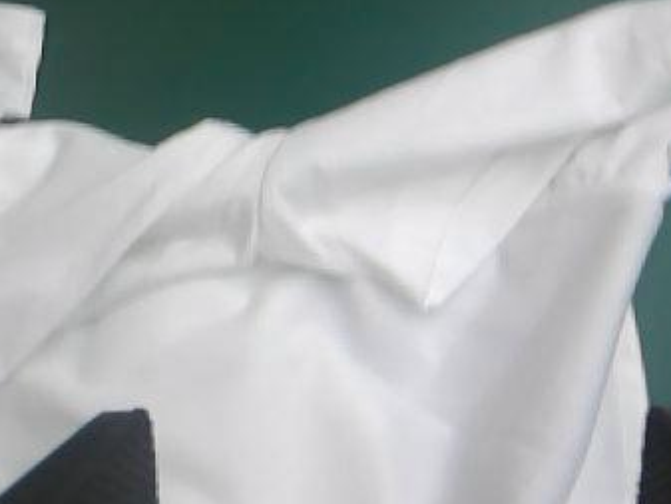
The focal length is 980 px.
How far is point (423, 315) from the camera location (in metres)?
0.36

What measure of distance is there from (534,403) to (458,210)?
0.259 ft

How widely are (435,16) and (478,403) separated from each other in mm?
165

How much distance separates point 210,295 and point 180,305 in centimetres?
1.1

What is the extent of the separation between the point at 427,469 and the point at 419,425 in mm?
16

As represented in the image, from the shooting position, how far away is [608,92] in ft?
1.26

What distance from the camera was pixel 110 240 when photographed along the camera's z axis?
1.228 feet

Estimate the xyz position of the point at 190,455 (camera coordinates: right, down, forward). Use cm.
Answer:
(-4.9, 6.9, 34.1)

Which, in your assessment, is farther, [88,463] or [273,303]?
[273,303]

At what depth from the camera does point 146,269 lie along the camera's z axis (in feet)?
1.22

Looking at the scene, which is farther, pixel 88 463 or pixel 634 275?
pixel 634 275

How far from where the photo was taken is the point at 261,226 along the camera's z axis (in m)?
0.38

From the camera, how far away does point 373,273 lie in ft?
1.21

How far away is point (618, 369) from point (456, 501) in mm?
76

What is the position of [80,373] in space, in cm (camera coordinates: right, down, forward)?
(-9.0, 4.3, 35.6)

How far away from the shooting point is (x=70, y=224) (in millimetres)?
380

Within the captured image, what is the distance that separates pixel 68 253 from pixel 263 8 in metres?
0.13

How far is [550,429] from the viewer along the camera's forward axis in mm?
331

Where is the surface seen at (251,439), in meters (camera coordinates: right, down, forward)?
(-0.029, 0.064, 0.343)

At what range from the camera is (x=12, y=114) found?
0.41m
